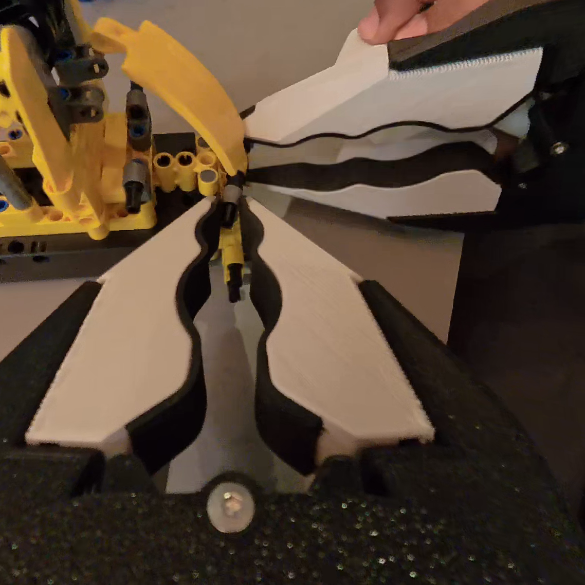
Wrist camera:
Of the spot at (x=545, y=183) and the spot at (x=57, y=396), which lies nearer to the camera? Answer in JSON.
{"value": "spot at (x=57, y=396)"}
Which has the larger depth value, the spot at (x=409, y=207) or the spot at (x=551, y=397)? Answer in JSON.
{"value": "spot at (x=551, y=397)"}
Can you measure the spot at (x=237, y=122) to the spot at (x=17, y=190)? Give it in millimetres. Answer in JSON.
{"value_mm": 78}
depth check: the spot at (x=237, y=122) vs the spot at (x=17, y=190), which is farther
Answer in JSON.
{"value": "spot at (x=237, y=122)"}
